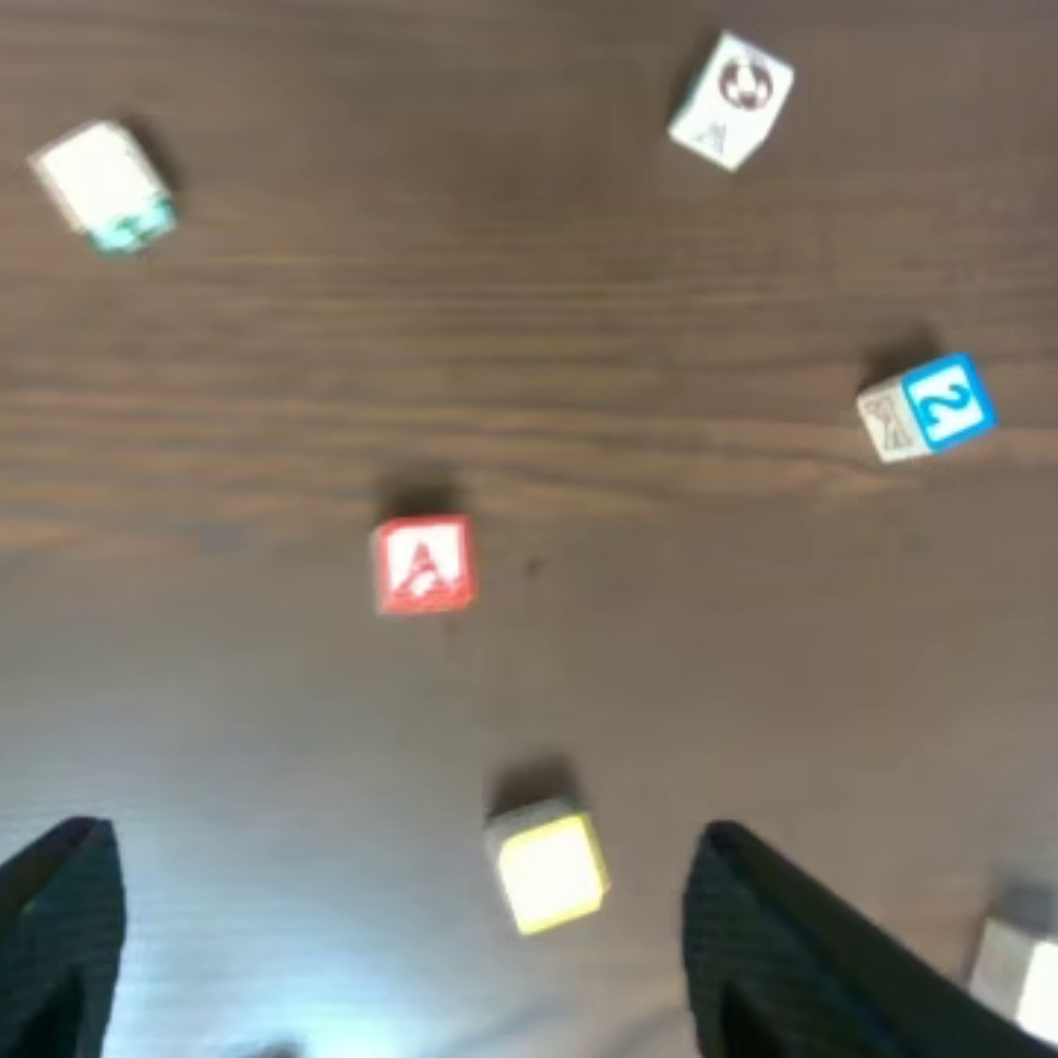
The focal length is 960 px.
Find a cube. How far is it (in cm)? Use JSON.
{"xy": [424, 574], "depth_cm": 32.7}
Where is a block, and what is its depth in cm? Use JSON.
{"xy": [745, 86], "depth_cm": 34.9}
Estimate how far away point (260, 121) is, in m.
0.362
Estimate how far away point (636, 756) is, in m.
0.361
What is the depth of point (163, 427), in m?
0.351
